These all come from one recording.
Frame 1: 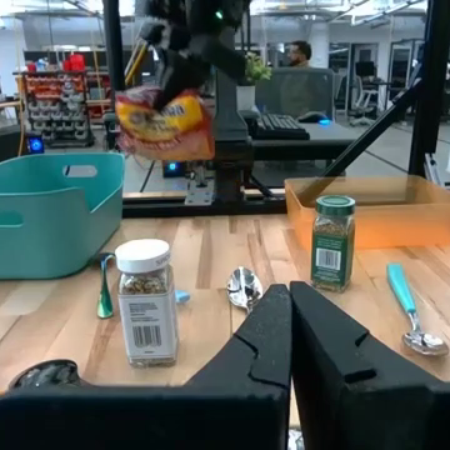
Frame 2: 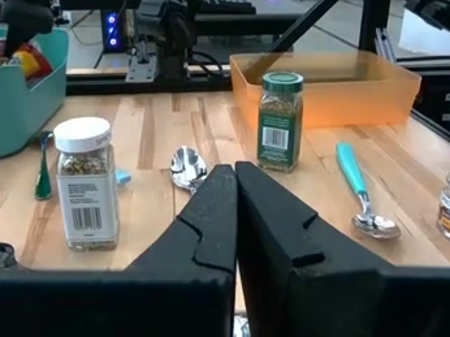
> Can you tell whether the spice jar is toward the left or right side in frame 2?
left
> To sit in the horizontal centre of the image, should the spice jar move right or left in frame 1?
right
